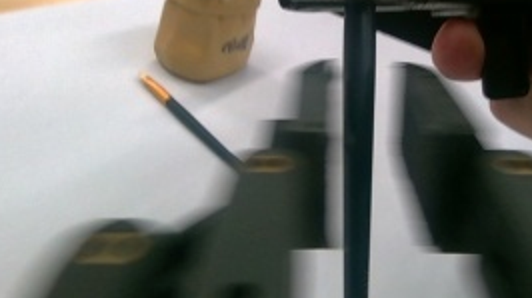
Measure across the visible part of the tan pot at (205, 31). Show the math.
True span ~ 7.3 cm
Edge pixels: (163, 14), (253, 34)
Span in the image = sqrt((253 - 163)**2 + (34 - 14)**2) = 92 px
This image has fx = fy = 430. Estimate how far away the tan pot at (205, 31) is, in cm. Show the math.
Depth = focal length * true span / span in the image = 430 * 7.3 / 92 = 34.1 cm
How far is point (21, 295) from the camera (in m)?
0.180
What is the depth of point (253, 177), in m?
0.068
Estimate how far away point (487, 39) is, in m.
0.132
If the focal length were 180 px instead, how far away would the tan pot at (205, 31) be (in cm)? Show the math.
Depth = focal length * true span / span in the image = 180 * 7.3 / 92 = 14.3 cm
